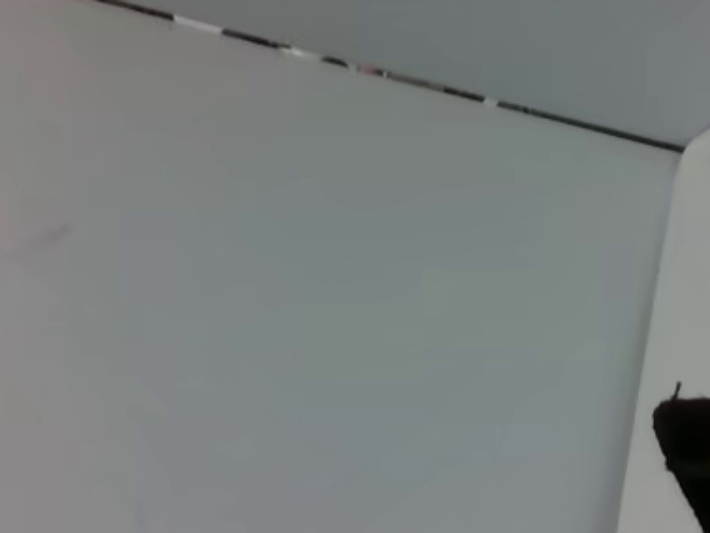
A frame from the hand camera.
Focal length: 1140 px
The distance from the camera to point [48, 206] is 79.9 cm.
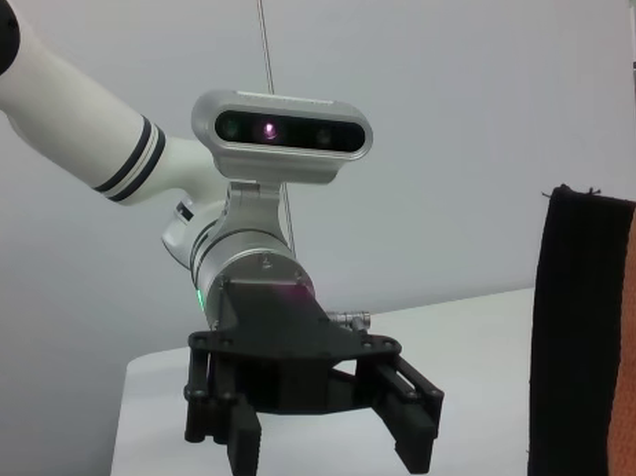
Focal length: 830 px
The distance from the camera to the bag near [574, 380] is 23.4 cm.
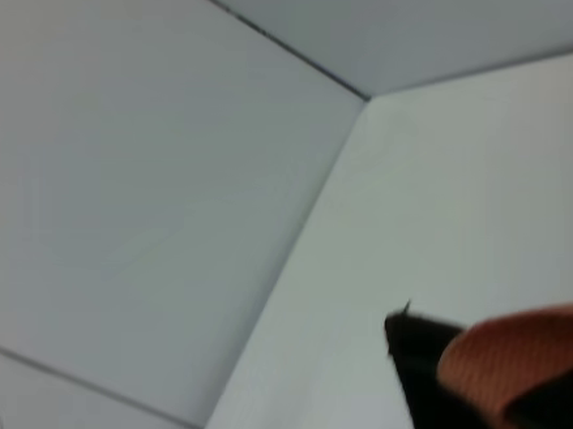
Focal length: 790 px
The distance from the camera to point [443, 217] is 63.4 cm.
